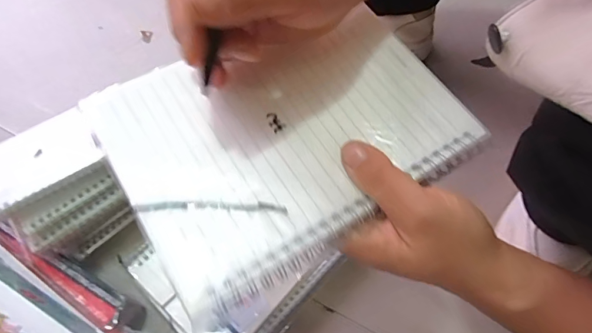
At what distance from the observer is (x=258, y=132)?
0.789 feet

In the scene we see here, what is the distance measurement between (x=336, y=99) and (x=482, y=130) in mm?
94

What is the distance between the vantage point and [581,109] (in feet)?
0.589

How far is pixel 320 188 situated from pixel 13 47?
59.6 centimetres

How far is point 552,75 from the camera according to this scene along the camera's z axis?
0.193 meters

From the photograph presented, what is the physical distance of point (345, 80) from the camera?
26.7 centimetres

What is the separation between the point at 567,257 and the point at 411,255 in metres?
0.278

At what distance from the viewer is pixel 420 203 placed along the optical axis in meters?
0.207

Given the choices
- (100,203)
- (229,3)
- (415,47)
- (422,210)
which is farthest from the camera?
(415,47)

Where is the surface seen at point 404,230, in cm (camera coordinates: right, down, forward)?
(5.8, 3.4, 21.2)

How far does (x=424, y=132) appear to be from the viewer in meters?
0.250

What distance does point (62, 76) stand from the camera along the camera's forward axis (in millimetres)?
571

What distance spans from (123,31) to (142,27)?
0.094 feet

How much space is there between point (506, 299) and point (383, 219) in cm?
7.8

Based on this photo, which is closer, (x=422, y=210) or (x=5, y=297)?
(x=422, y=210)

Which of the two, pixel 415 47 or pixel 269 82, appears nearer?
pixel 269 82

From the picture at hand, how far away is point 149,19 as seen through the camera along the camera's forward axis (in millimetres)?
629

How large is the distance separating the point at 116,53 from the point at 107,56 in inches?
0.47

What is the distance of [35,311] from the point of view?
0.943ft

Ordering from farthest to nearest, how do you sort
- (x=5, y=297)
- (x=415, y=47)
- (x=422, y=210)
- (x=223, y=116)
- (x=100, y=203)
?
(x=415, y=47), (x=100, y=203), (x=5, y=297), (x=223, y=116), (x=422, y=210)

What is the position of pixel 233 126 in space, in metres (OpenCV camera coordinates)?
(-0.037, -0.024, 0.241)

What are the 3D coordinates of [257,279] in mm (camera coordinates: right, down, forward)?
(-19, 57, 200)

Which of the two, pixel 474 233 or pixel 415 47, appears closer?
pixel 474 233
